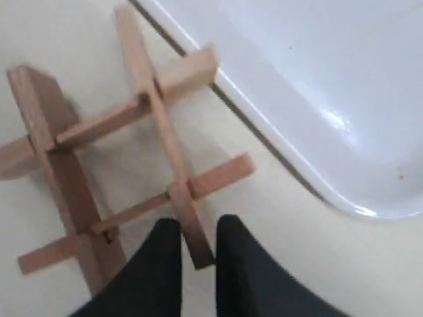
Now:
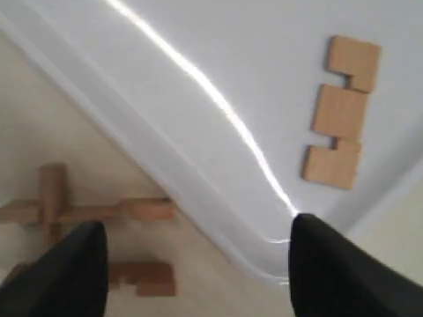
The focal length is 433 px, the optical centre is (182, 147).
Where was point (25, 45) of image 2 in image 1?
out of view
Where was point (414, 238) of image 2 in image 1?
out of view
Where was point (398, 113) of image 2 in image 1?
out of view
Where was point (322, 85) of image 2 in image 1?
out of view
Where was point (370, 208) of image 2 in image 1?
out of view
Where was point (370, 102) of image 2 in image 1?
out of view
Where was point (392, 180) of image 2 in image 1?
out of view
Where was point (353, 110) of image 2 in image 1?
out of view
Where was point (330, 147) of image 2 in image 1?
out of view
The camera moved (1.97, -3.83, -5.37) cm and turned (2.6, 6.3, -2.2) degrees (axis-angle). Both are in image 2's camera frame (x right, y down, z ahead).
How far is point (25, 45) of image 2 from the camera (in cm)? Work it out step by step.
Match in image 1: out of view, so can't triangulate
Depth ≈ 20.7 cm
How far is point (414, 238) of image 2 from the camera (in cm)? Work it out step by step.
Match in image 1: out of view, so can't triangulate
Depth ≈ 23.1 cm
